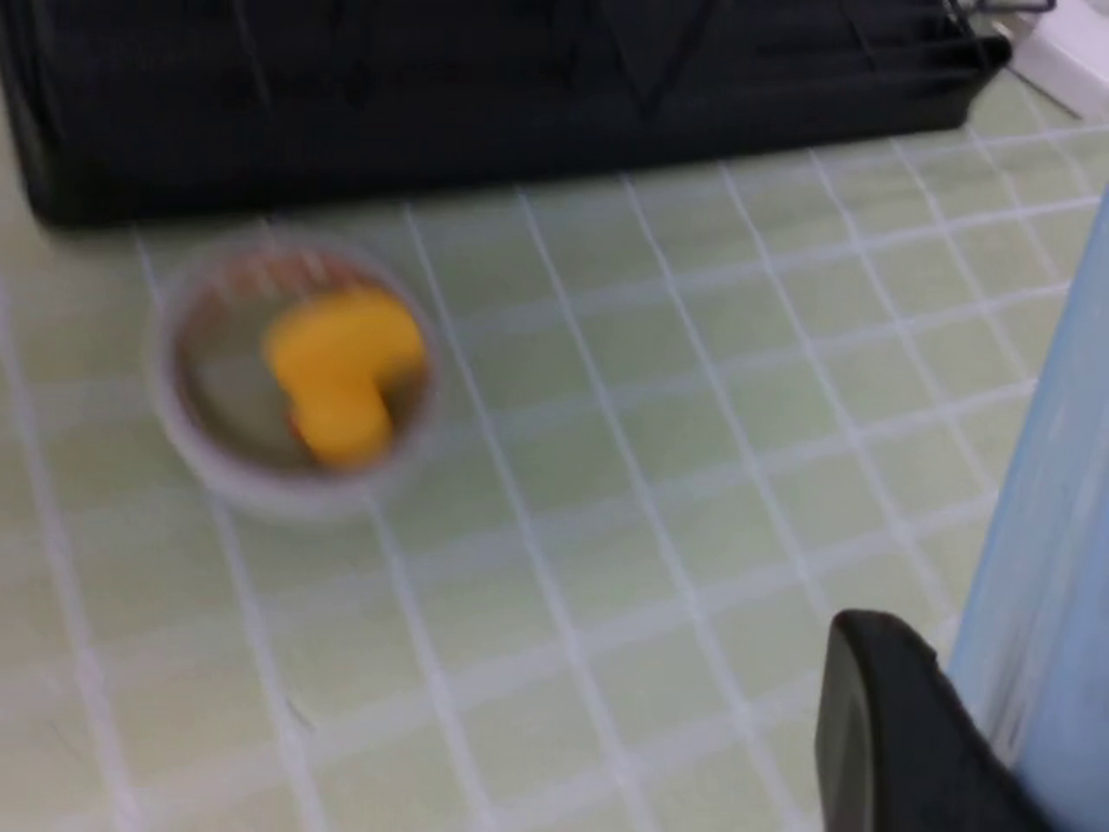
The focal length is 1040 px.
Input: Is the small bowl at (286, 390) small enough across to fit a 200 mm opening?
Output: Yes
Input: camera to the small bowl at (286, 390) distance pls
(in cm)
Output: 36.0
